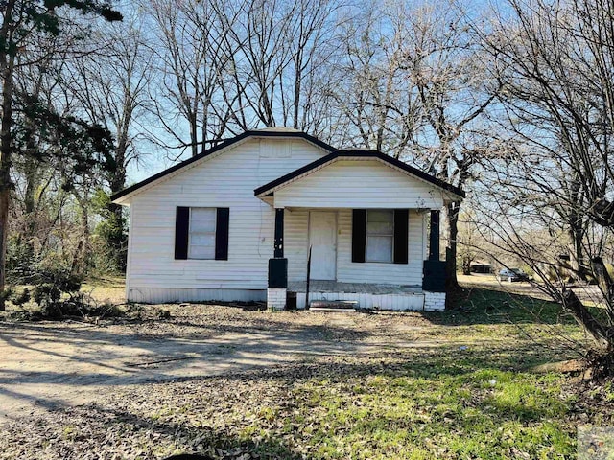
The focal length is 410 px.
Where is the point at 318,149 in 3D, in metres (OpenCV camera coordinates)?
(0.34, -2.52, 12.72)

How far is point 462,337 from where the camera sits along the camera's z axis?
7.61m

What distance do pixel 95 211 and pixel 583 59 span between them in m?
21.2

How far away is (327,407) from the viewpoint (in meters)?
4.04

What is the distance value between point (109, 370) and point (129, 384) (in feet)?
2.89

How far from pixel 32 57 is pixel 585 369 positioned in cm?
1241

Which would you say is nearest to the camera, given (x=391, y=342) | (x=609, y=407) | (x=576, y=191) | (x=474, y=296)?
(x=609, y=407)

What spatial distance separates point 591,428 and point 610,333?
3.51 feet

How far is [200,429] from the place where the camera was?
12.0ft

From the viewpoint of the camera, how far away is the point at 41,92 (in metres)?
12.8

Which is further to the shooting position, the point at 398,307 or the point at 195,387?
the point at 398,307

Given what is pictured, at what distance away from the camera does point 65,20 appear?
9320 millimetres

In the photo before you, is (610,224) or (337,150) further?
(337,150)

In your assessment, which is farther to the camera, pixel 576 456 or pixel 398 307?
pixel 398 307

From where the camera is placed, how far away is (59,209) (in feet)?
69.2

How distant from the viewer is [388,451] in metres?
3.18

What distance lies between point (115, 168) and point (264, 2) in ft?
55.4

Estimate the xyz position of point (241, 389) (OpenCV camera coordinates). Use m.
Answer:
(-0.75, 1.82, 4.67)

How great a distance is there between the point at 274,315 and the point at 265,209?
3.70 metres

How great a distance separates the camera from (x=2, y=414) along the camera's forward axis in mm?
4164

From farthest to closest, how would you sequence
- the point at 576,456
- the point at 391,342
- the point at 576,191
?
the point at 391,342
the point at 576,191
the point at 576,456

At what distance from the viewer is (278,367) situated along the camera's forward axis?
5625 mm

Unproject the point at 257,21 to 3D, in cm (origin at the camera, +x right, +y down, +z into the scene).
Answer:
(-285, -1203, 2362)
